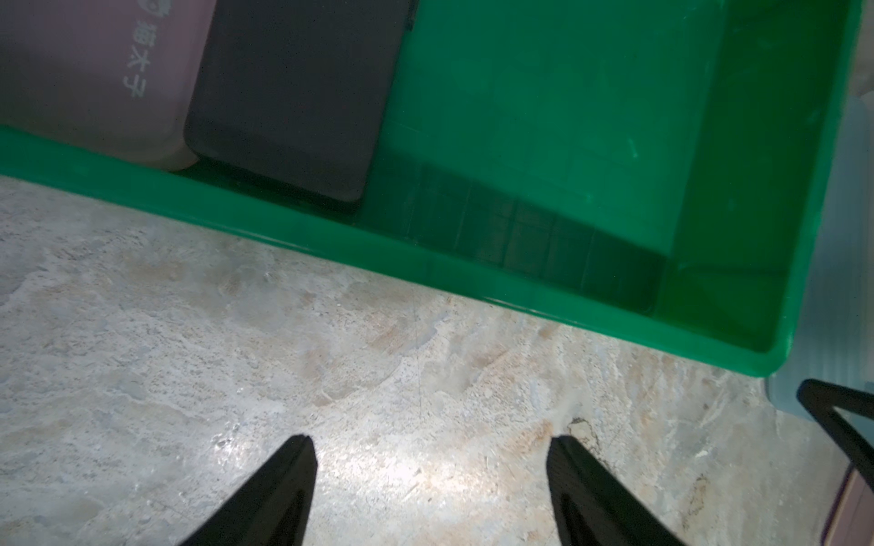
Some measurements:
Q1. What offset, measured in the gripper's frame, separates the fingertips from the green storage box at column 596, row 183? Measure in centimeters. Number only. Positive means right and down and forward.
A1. 9.8, -5.1, 12.5

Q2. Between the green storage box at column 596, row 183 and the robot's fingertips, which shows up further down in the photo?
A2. the robot's fingertips

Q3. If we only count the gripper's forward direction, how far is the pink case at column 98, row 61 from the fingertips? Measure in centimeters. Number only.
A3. 6.7

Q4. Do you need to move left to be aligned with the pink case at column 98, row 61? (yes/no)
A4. yes

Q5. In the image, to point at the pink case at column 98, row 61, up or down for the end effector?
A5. up

